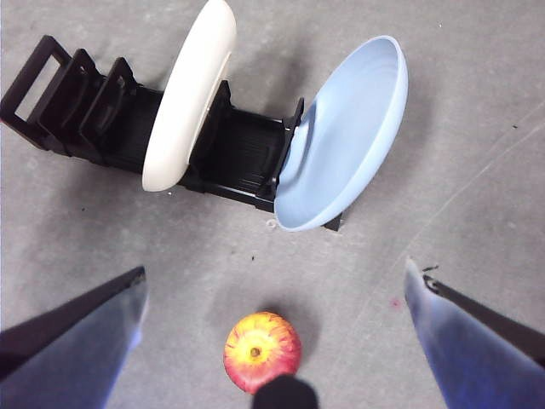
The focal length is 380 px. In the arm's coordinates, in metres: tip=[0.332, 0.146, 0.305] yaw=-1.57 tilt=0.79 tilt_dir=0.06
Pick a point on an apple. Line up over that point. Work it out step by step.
Apple: at (262, 352)
Spot straight below the gripper: (291, 342)
Error right in the picture ≈ -0.025 m
Error up in the picture ≈ -0.012 m
Picture right, in the arm's axes = (cos(yaw), sin(yaw)) = (cos(-1.57), sin(-1.57)) = (0.001, -1.000)
Picture up, in the arm's axes = (-sin(yaw), cos(yaw)) = (1.000, 0.001)
Move = error right × picture right + error up × picture up = -0.025 × (0.001, -1.000) + (-0.012) × (1.000, 0.001) = (-0.012, 0.025) m
New position = tip + move = (0.332, 0.146) + (-0.012, 0.025) = (0.320, 0.171) m
Distance to move = √((-0.012)² + 0.025²) = 0.028 m
Lined up to begin with (within 0.02 m)? 0.028 ≥ 0.02, so no
